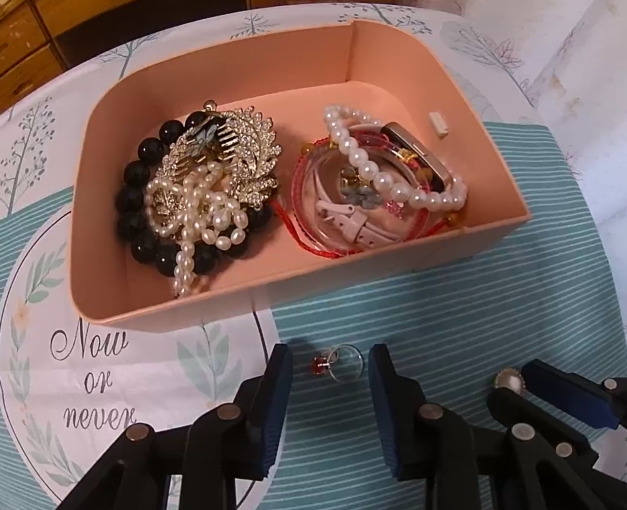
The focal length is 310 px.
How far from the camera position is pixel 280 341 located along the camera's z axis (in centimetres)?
13.0

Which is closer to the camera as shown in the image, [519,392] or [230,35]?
[519,392]

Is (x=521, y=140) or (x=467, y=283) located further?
(x=521, y=140)

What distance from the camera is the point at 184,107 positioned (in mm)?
159

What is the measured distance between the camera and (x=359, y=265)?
0.10 m

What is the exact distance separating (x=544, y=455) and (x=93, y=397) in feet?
0.60

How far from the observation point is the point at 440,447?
0.197 ft

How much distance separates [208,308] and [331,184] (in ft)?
0.24

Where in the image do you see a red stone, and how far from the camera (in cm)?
(336, 362), 12.8 cm

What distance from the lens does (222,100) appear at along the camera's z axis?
0.17 m

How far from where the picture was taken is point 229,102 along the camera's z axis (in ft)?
0.55

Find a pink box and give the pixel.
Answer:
[258,298]

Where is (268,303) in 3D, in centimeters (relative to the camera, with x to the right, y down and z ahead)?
(-1.8, 1.9, 12.3)

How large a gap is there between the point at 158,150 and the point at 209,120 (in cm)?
3.2

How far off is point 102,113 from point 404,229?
0.16 metres

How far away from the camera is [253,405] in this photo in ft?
0.27

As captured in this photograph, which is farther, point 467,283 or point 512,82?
point 512,82

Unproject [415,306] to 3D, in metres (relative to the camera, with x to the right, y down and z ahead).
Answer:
(0.047, 0.024, 0.136)

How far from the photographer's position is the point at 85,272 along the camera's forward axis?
0.324 feet
